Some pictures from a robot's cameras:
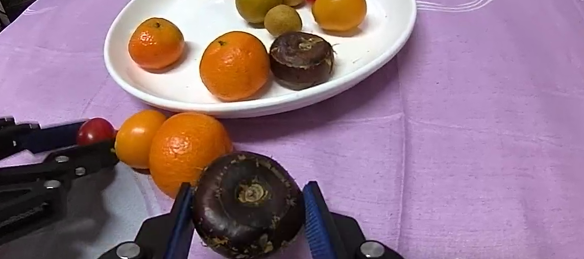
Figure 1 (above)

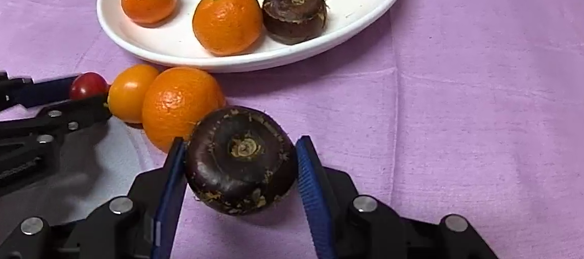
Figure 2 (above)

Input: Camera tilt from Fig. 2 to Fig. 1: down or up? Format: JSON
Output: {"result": "up"}
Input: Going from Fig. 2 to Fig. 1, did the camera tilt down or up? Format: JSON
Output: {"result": "up"}
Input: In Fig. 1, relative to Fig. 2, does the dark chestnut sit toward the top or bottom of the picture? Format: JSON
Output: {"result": "bottom"}
